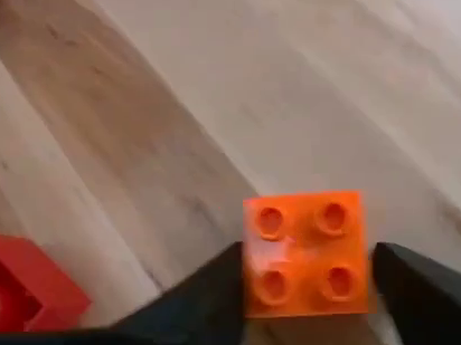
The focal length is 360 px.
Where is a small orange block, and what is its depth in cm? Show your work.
Pixel: (307, 265)
Edges: (244, 258), (365, 251)
Size in pixels = √((365 - 244)² + (258 - 251)²) = 121 px
Physical size ≈ 3.1 cm
Depth = focal length · physical size / size in pixels = 360 · 3.1 / 121 = 9.2 cm
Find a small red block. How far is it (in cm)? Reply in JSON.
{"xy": [3, 291], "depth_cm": 9.9}
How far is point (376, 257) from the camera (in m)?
0.109
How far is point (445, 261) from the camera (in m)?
0.107
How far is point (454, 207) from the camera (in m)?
0.110
